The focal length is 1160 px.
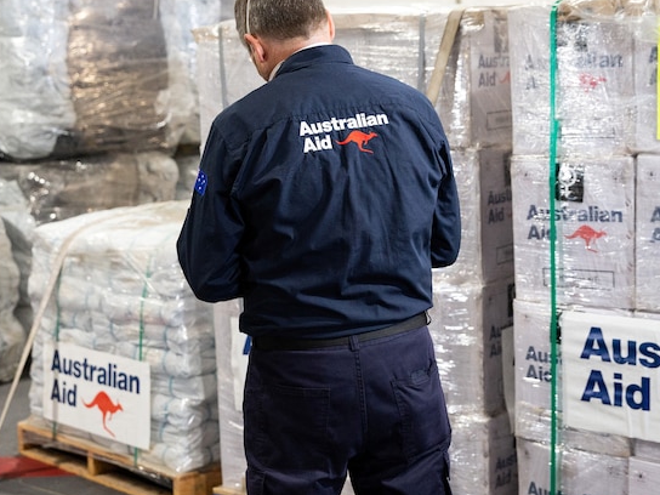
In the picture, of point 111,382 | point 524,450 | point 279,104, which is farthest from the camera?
point 111,382

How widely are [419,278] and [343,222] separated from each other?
0.91 feet

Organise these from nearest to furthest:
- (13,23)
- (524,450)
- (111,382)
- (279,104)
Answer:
1. (279,104)
2. (524,450)
3. (111,382)
4. (13,23)

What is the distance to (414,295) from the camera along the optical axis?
279 cm

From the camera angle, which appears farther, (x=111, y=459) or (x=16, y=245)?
(x=16, y=245)

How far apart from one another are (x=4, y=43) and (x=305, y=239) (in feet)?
14.2

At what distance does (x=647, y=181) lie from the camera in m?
3.36

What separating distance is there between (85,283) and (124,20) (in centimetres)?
236

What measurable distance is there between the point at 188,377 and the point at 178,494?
0.48 m

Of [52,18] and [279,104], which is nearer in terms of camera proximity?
[279,104]

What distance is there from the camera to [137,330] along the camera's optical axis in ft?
15.8

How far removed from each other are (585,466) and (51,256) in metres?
2.68

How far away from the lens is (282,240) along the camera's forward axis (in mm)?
2681

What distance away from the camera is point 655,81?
3304 millimetres

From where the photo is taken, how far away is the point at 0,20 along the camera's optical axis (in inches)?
254

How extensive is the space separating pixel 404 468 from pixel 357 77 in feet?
3.11

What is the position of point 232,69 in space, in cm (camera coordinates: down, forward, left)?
(-66, 430, 36)

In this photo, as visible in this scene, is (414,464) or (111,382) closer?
(414,464)

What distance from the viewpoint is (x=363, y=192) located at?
105 inches

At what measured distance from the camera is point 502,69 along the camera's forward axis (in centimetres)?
394

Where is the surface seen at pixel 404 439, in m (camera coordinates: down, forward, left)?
(0.46, 2.75, -0.18)

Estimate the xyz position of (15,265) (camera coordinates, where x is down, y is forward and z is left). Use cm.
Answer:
(11, 693, 189)

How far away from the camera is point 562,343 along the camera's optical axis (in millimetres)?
3562
